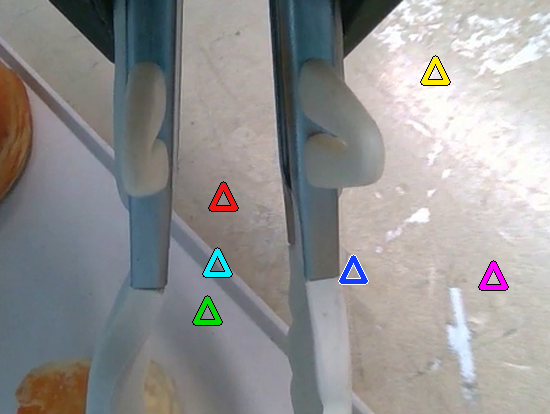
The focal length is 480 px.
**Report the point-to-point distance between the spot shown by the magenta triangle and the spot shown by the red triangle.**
Estimated: 4.3 in.

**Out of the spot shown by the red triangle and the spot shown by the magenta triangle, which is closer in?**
The spot shown by the magenta triangle sits closer.

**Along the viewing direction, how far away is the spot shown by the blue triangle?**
It's 7.4 in away.

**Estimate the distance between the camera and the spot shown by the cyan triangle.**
Estimated at 7.4 in.

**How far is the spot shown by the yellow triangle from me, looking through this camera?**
8.0 in, roughly.

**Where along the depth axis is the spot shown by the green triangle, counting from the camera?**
7.6 in.

